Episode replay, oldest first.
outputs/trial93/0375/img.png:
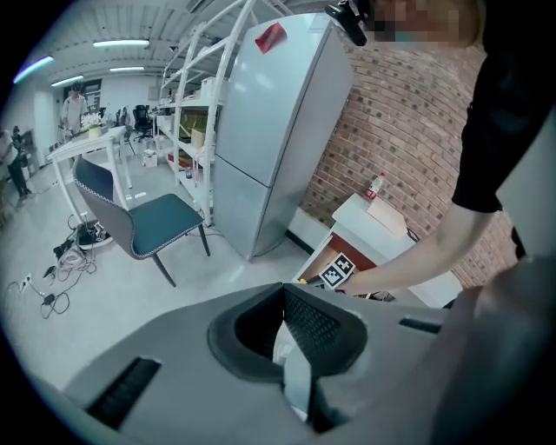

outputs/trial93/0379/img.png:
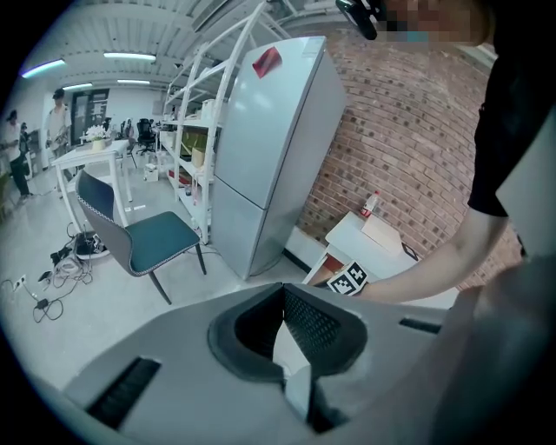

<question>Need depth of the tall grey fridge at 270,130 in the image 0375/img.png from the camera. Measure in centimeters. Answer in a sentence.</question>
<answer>The camera sees the tall grey fridge at 270,130 in the image 0375/img.png at a depth of 50.5cm.</answer>
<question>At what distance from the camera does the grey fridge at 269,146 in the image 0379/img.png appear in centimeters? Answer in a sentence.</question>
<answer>The range from the camera to the grey fridge at 269,146 in the image 0379/img.png is 54.0cm.</answer>
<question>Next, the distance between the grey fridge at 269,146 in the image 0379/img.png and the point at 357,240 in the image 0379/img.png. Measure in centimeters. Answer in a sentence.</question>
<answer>The vector from the grey fridge at 269,146 in the image 0379/img.png to the point at 357,240 in the image 0379/img.png has a length of 60.6cm.</answer>
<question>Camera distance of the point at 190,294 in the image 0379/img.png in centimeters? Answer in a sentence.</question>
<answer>Looking through the camera, the point at 190,294 in the image 0379/img.png is about 75.1cm away.</answer>
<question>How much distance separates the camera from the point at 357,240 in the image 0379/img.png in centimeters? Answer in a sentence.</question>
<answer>Looking through the camera, the point at 357,240 in the image 0379/img.png is about 58.3cm away.</answer>
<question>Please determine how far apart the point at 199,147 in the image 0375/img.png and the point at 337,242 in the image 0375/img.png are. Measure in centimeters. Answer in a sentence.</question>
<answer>The distance from the point at 199,147 in the image 0375/img.png to the point at 337,242 in the image 0375/img.png is 124.0cm.</answer>
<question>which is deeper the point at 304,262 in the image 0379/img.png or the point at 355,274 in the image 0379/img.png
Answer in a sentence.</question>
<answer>Of the pair the point at 304,262 in the image 0379/img.png and the point at 355,274 in the image 0379/img.png, the one farther out is the point at 304,262 in the image 0379/img.png.</answer>
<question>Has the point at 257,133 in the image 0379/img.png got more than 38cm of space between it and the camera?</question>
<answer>yes</answer>
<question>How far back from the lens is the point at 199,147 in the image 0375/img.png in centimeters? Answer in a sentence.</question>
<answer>Relative to the camera, the point at 199,147 in the image 0375/img.png sits at a depth of 92.2cm.</answer>
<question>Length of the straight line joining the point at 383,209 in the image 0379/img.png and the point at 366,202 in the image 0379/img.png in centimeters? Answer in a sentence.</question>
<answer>In the real scene, the point at 383,209 in the image 0379/img.png and the point at 366,202 in the image 0379/img.png are separated by 14.4cm, point to point.</answer>
